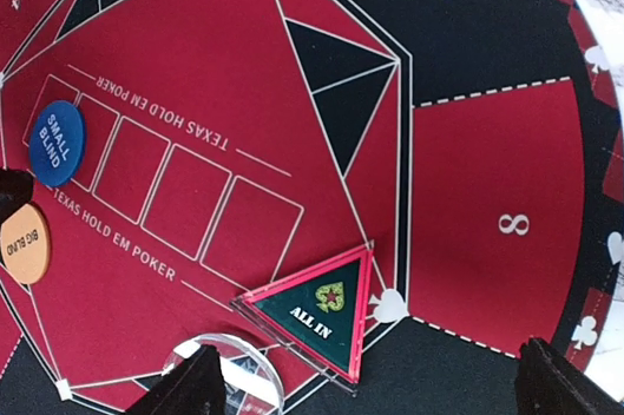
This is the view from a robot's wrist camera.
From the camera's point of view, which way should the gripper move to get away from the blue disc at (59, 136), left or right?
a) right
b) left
a)

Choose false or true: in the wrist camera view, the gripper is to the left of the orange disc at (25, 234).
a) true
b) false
b)

